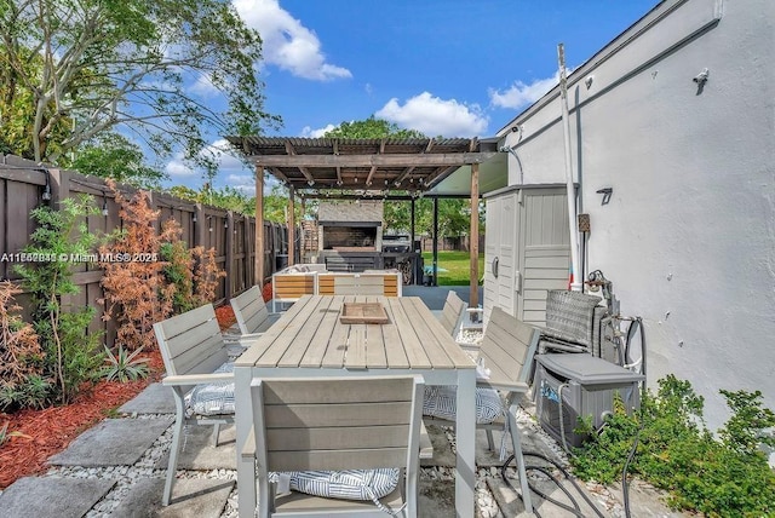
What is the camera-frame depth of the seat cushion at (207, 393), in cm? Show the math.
Edge pixels: (226, 362), (226, 415)
Physical size parallel to the image plane ≈ 29.8 cm
Size in pixels = 415 − 362 = 53 px
Focal length ≈ 390 px
Depth = focal length × physical size / size in pixels = 390 × 29.8 / 53 = 219.3 cm
